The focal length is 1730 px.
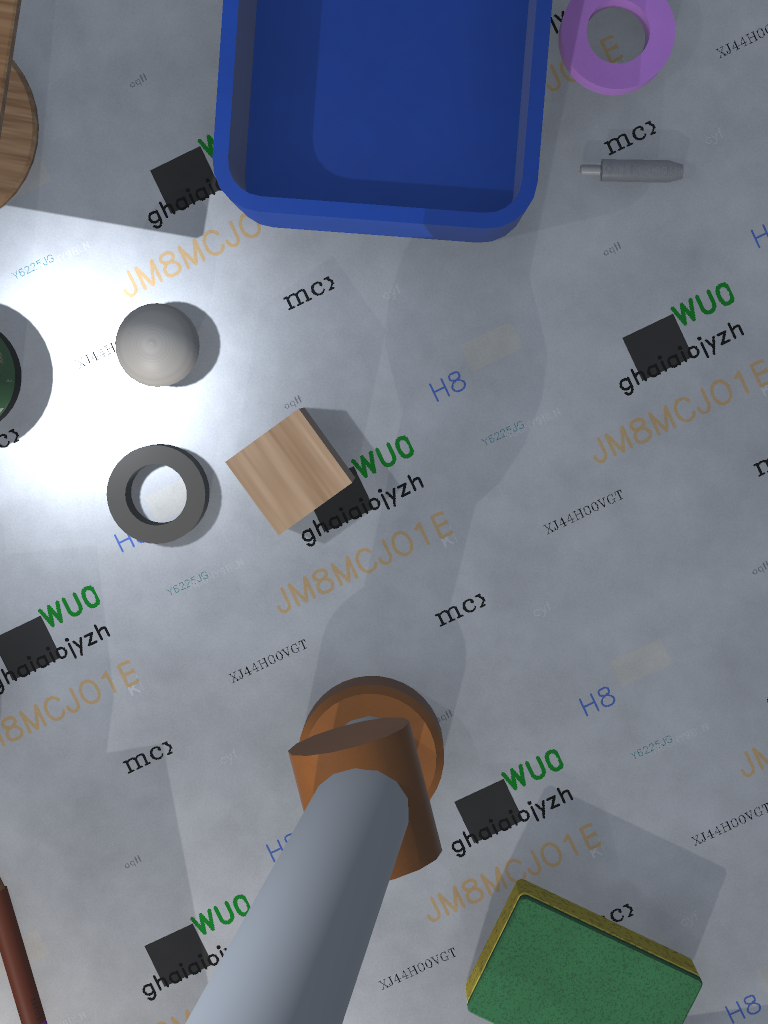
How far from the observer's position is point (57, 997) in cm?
93.5

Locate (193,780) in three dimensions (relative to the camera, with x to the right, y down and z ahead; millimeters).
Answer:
(-102, 144, 925)

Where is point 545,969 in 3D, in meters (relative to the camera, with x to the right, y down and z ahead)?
(0.083, 0.236, 0.893)

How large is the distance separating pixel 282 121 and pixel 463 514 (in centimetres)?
22.5

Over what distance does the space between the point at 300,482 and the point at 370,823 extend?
0.730ft

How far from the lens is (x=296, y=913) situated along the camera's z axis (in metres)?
0.573

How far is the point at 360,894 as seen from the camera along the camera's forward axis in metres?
0.623

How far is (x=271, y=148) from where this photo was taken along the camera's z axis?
89.6cm

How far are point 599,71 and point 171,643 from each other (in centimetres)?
37.0

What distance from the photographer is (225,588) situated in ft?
3.007

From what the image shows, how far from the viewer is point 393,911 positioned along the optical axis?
0.928 metres

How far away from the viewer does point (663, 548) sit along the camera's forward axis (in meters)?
0.910

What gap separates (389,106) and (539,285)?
12.1 cm

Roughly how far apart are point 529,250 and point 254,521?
202 mm

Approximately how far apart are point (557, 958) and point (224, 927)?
0.180m

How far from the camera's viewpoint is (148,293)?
0.906 meters

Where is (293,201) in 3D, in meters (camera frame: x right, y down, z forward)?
(-0.043, -0.147, 0.819)

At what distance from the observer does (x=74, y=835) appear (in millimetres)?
928
